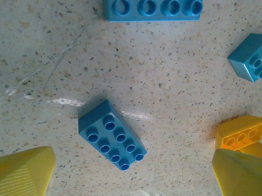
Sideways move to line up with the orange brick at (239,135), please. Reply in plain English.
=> Lining my fingers up with the orange brick at (239,135) takes a sideways move of 0.125 meters to the right.
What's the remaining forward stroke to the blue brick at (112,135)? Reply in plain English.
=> The along-axis distance from the fingertips to the blue brick at (112,135) works out to 0.036 meters.
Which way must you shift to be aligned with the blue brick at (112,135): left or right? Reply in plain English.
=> Compared with the jaws, the blue brick at (112,135) is off to the left.
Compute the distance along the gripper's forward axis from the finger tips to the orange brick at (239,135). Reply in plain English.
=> The orange brick at (239,135) lies ahead of the gripper tips, along the gripper axis, by 0.079 meters.
